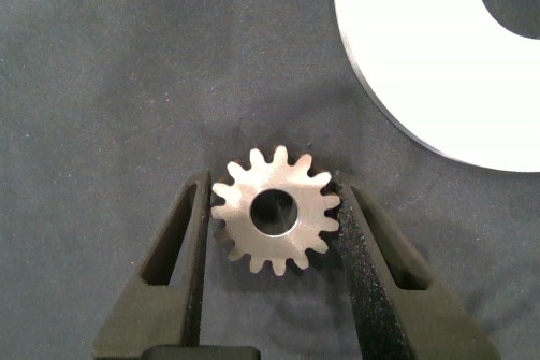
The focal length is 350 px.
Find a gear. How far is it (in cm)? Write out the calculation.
Position in the image: (276, 205)
Endpoints: (273, 267), (278, 146)
Apparent span = √((278 - 273)² + (267 - 146)²) = 121 px
Actual span ≈ 4.2 cm
Depth = focal length · actual span / apparent span = 350 · 4.2 / 121 = 12.1 cm
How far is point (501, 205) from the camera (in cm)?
13.3
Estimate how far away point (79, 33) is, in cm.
12.9
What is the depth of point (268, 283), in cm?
14.2
